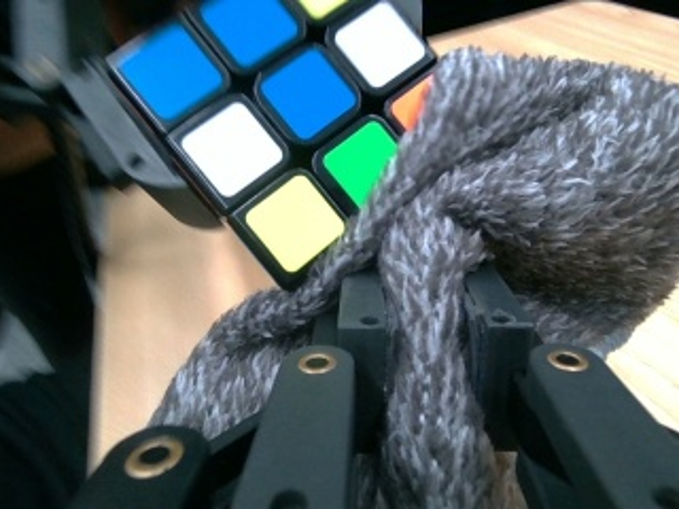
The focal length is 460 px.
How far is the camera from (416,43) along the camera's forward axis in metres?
0.124

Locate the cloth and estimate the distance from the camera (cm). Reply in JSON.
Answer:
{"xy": [550, 168], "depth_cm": 7.9}

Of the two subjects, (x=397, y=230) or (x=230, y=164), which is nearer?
(x=397, y=230)

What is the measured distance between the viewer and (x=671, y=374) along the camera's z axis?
0.605 feet

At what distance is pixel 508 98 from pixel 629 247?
1.38 inches

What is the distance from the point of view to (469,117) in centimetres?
8.4

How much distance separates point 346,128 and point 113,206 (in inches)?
11.74

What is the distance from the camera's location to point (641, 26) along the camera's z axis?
46.9 cm

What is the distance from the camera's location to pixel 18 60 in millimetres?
118

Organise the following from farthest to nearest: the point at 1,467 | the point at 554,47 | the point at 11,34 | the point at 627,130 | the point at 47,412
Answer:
the point at 554,47
the point at 47,412
the point at 1,467
the point at 11,34
the point at 627,130

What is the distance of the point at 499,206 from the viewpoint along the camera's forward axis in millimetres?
80

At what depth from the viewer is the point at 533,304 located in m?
0.093

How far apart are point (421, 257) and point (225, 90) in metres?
0.070

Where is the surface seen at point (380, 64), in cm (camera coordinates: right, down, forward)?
(1.1, -5.1, 12.2)

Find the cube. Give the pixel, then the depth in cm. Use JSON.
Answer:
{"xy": [276, 117], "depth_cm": 11.9}

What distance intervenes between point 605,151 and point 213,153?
0.283 ft

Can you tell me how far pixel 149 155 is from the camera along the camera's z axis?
9.7 cm

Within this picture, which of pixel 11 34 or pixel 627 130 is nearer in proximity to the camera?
pixel 627 130

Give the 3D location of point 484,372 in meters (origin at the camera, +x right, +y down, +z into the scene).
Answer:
(0.023, 0.018, 0.071)
